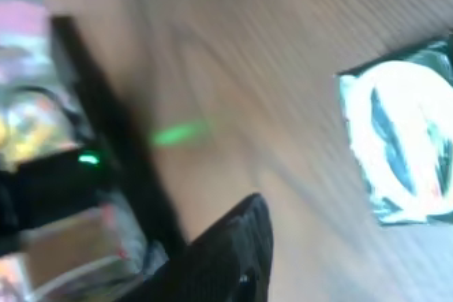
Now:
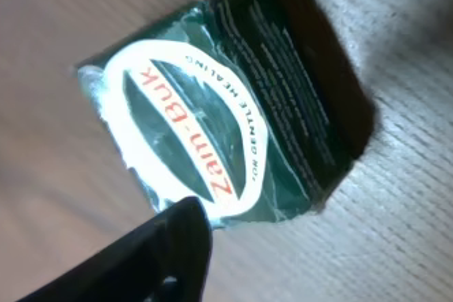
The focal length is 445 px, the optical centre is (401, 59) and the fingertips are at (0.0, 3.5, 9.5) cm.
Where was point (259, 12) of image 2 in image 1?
out of view
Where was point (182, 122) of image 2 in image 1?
[409, 129]
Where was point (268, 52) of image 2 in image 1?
out of view
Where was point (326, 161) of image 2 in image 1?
out of view
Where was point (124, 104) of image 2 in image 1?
[368, 108]
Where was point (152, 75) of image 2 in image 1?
[394, 89]
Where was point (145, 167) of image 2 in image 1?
[369, 161]
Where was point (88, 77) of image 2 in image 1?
[344, 83]
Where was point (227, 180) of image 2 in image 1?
[436, 184]
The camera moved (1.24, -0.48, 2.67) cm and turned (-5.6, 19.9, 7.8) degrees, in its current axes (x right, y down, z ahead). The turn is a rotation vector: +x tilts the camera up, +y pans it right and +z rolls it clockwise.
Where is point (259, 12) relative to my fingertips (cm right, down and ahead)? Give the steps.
Match in image 1: out of view, so can't triangulate
Estimated depth ~ 11.5 cm
Right of the camera = (x - centre x) * depth / focal length = (259 - 401) * 11.5 / 445 = -3.7 cm
Down from the camera = (y - centre y) * depth / focal length = (12 - 59) * 11.5 / 445 = -1.2 cm
Offset = (right, down, depth) - fingertips = (-3.7, -1.2, 11.5) - (0.0, 3.5, 9.5) = (-3.7, -4.7, 2.0) cm
Between the fingers? no
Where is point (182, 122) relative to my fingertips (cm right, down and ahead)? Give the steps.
Match in image 1: (409, 129)
Lens distortion: small
Without the rotation = (409, 129) rotated by (5.6, -19.9, -7.8) degrees = (257, 96)
Parallax in x = 257 - 182 = 75 px
Pixels from centre = 257 - 401 = -144 px
Depth = (focal length * move right - pixels from centre * move ahead) / parallax = (445 * 1.24 - (-144) * 2.67) / 75 = (551.8 - (-384.48)) / 75 = 936.28 / 75 = 12.5 cm
Right of the camera = (x - centre x) * depth / focal length = (182 - 401) * 12.5 / 445 = -6.2 cm
Down from the camera = (y - centre y) * depth / focal length = (122 - 59) * 12.5 / 445 = 1.8 cm
Offset = (right, down, depth) - fingertips = (-6.2, 1.8, 12.5) - (0.0, 3.5, 9.5) = (-6.2, -1.7, 3.0) cm
Between the fingers? no
